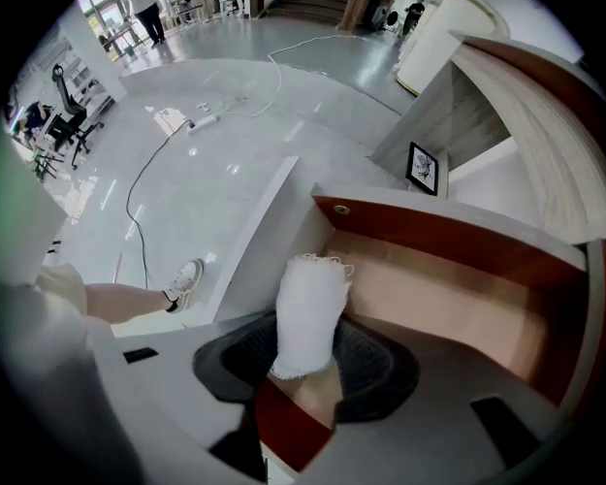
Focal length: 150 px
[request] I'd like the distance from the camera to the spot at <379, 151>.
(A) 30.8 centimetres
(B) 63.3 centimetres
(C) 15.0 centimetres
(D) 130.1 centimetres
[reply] (B)
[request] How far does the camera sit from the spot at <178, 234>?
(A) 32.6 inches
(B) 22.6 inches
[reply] (B)
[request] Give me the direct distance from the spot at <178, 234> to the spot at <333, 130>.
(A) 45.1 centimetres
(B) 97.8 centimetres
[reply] (B)
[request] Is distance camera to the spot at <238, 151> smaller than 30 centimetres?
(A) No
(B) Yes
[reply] (A)
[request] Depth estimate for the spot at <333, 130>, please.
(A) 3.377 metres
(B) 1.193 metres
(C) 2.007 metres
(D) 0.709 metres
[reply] (D)
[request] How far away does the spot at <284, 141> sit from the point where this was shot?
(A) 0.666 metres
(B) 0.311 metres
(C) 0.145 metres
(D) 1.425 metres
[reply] (A)
